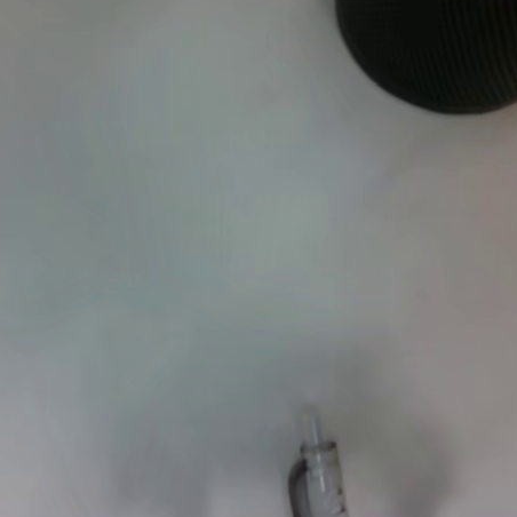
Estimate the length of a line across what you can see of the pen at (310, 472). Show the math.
Real size ≈ 1.5 cm
Edges: (289, 476), (339, 468)
Apparent size = √((339 − 289)² + (476 − 468)²) = 51 px
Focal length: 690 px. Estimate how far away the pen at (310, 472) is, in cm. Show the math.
Distance = focal length × real size / apparent size = 690 × 1.5 / 51 = 20.3 cm
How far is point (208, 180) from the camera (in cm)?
23.0
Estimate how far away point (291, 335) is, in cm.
22.0
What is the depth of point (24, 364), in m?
0.22
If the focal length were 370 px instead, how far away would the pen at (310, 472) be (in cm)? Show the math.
Distance = focal length × real size / apparent size = 370 × 1.5 / 51 = 10.9 cm
